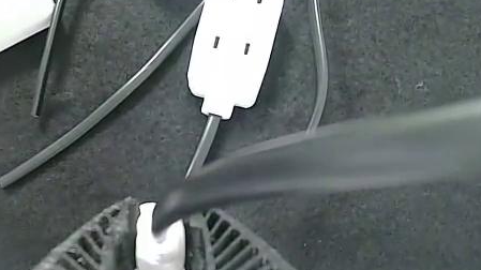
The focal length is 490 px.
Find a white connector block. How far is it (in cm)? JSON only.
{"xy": [242, 6], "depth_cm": 18.7}
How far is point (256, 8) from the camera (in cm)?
18.7
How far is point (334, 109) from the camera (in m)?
0.196
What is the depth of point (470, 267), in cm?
17.8
